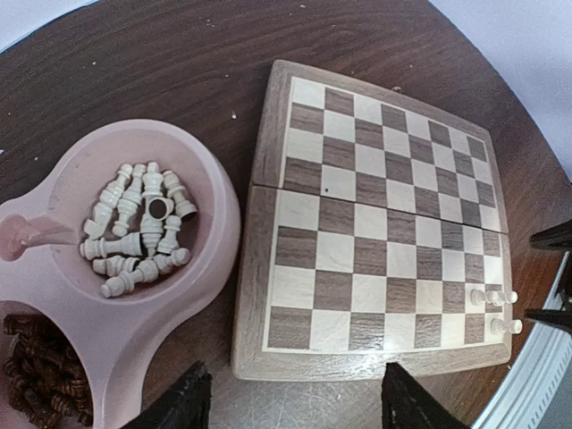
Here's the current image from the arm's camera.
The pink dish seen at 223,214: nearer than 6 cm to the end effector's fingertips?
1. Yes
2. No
2
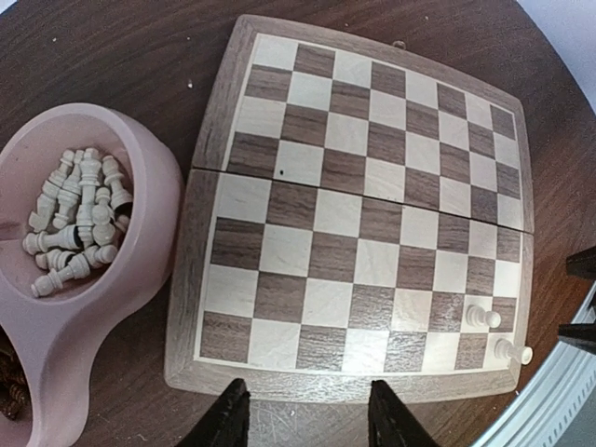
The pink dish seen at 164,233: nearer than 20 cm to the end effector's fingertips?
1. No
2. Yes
2
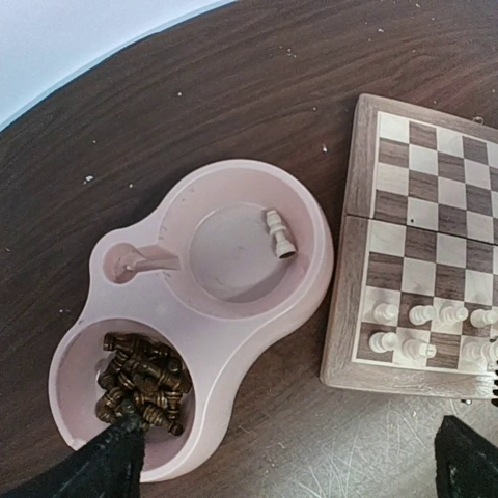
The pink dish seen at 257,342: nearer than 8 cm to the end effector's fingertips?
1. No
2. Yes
1
